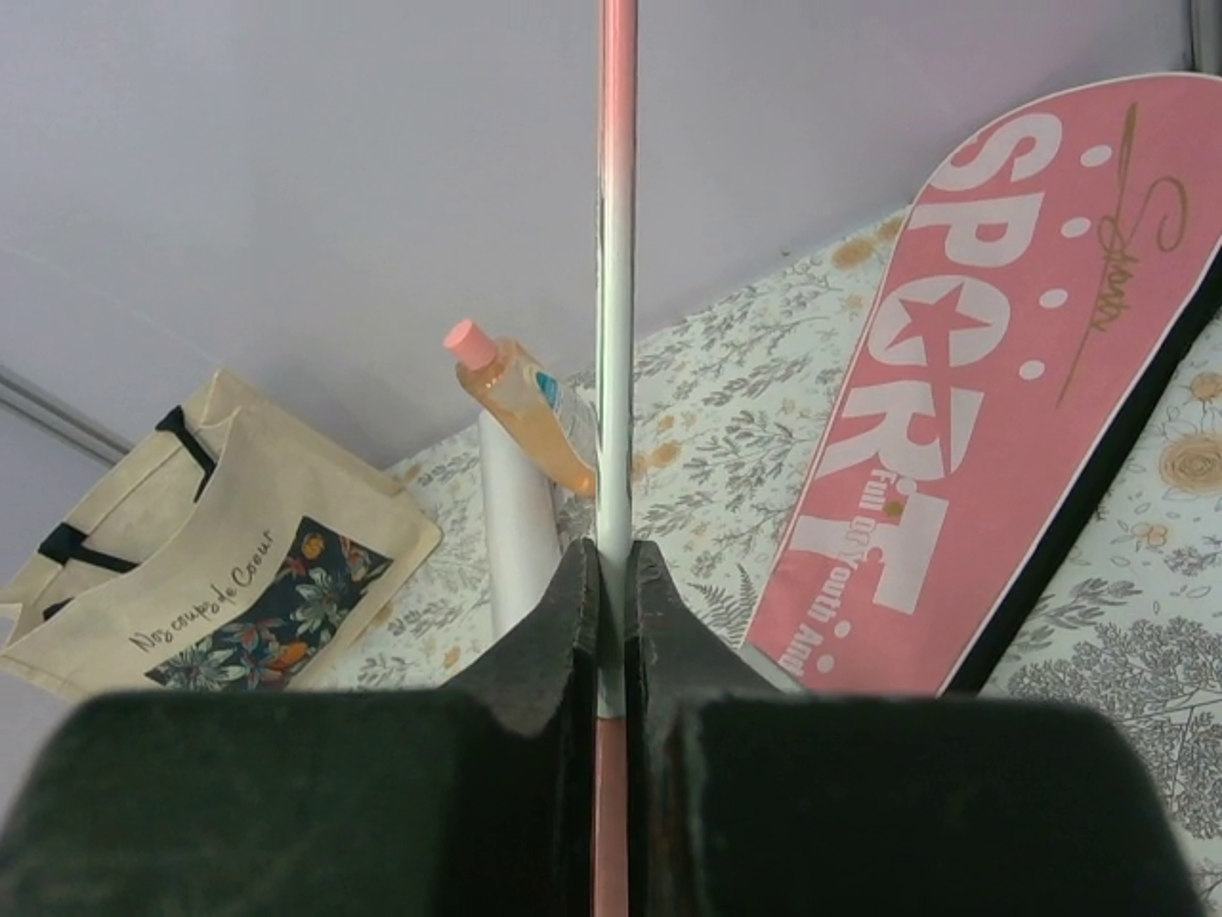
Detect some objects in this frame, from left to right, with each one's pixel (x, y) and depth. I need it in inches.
1. beige tote bag: [151, 491], 30.6 in
2. beige tote bag: [287, 553], 27.5 in
3. white cylinder: [524, 551], 25.0 in
4. orange plastic bottle: [556, 428], 25.4 in
5. pink racket cover: [1037, 298], 20.4 in

